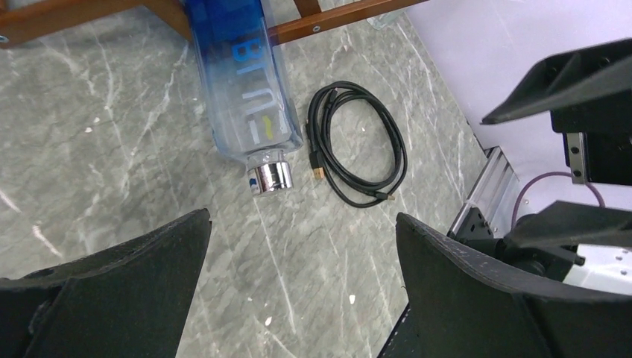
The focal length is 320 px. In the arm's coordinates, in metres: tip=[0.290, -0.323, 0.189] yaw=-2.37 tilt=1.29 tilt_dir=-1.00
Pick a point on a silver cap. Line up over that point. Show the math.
Silver cap: at (270, 175)
Where the gripper would land: (197, 254)
Error right in the image ≈ 0.023 m
Error up in the image ≈ 0.053 m
Image right, in the arm's axes = (cos(yaw), sin(yaw)) = (cos(-2.37), sin(-2.37)) = (-0.717, -0.697)
Image up, in the arm's axes = (-sin(yaw), cos(yaw)) = (0.697, -0.717)
Move = error right × image right + error up × image up = 0.023 × (-0.717, -0.697) + 0.053 × (0.697, -0.717) = (0.020, -0.054) m
Goal = tip + move = (0.290, -0.323) + (0.020, -0.054) = (0.310, -0.377) m
Distance to move = √(0.020² + (-0.054)²) = 0.058 m
Lined up before the move (within 0.02 m)? 0.058 ≥ 0.02, so no
